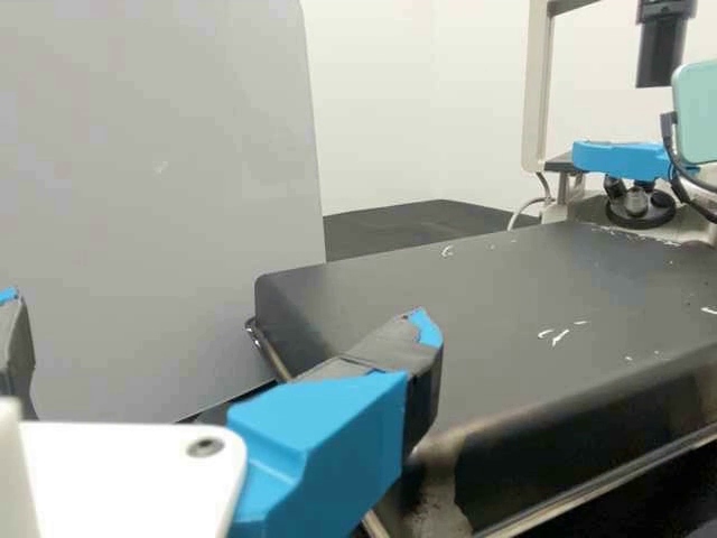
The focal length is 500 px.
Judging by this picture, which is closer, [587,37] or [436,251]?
[436,251]

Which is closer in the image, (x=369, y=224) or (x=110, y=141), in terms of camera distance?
(x=110, y=141)

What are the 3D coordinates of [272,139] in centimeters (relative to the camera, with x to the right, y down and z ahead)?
(-7.4, -11.7, 44.7)

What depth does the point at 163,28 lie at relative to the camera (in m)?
0.384

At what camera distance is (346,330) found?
322 millimetres

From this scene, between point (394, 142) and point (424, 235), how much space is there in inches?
17.05

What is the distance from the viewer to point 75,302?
0.391 m

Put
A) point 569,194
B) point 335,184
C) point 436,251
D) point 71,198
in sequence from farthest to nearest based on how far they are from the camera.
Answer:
1. point 335,184
2. point 569,194
3. point 436,251
4. point 71,198

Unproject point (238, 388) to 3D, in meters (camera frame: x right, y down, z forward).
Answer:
(-0.111, 0.111, 0.475)

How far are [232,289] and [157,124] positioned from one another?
15.0cm

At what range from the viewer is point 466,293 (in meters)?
0.367

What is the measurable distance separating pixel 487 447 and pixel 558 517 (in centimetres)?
5.5

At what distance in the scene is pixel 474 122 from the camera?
52.88 inches

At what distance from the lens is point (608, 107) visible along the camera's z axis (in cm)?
105.5

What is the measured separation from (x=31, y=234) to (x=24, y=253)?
0.049 feet

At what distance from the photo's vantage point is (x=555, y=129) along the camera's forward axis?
1156mm

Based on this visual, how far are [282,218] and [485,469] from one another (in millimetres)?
313

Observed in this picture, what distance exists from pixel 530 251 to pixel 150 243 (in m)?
0.325

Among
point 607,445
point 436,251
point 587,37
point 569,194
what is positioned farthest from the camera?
point 587,37

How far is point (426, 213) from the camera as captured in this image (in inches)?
50.93

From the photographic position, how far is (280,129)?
44.9 centimetres

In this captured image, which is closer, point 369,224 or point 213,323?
point 213,323

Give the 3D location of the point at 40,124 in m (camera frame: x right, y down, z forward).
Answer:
(-0.221, -0.102, 0.357)
